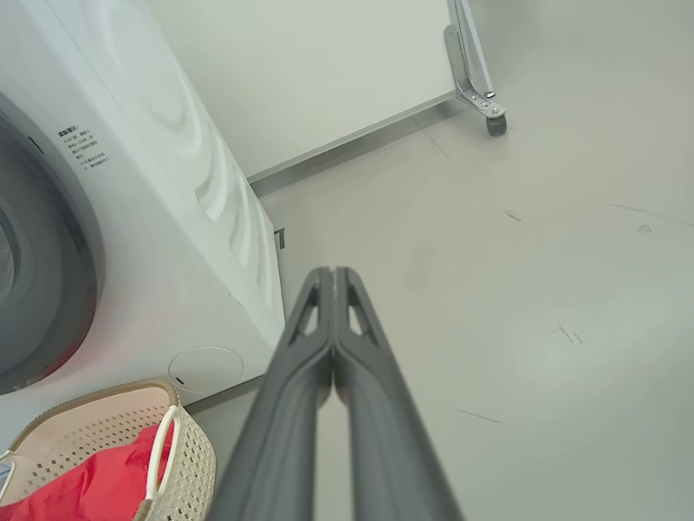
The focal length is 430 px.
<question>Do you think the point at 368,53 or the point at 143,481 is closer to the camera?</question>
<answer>the point at 143,481</answer>
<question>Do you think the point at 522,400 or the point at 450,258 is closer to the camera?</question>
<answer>the point at 522,400</answer>
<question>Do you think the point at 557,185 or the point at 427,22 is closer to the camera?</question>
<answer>the point at 557,185</answer>
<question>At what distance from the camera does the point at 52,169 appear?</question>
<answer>about 40.9 cm</answer>
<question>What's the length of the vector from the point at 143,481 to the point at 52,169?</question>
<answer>about 38.5 cm</answer>
